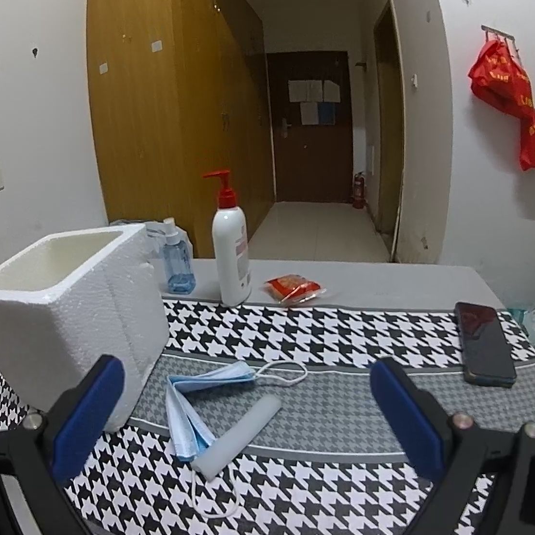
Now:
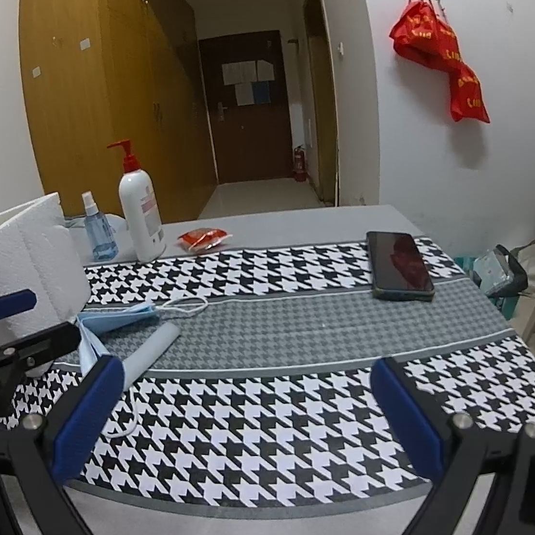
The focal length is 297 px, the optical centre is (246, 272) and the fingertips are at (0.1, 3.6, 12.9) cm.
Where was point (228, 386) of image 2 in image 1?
[334, 471]
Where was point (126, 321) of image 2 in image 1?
[219, 383]
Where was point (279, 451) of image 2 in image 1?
out of view
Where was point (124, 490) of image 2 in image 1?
out of view
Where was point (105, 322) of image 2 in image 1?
[197, 384]
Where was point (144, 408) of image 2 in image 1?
[246, 488]
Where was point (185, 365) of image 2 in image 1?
[288, 444]
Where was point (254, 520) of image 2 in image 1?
out of view
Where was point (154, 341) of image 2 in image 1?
[254, 414]
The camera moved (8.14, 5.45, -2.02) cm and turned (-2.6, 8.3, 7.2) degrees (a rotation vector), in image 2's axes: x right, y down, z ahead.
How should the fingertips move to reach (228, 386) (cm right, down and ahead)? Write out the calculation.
In image 1: (334, 471)
Lens distortion: too large to triangulate
Depth ≈ 24.3 cm
Right of the camera ≈ -1.6 cm
Down from the camera ≈ 9.9 cm
From the fingertips = (right, down, depth) − fingertips = (-1.6, 9.9, 24.3) − (0.1, 3.6, 12.9) = (-1.7, 6.3, 11.4) cm
Would the fingertips close on that exact spot? no
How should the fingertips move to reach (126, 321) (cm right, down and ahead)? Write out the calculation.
In image 1: (219, 383)
Lens distortion: too large to triangulate
Depth ≈ 32.1 cm
Right of the camera ≈ -13.9 cm
Down from the camera ≈ 5.7 cm
From the fingertips = (right, down, depth) − fingertips = (-13.9, 5.7, 32.1) − (0.1, 3.6, 12.9) = (-14.0, 2.1, 19.2) cm
Would the fingertips close on that exact spot? no
